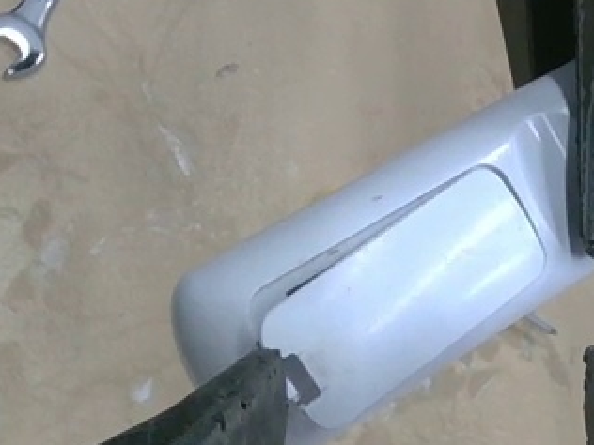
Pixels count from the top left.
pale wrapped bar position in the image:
not in the image
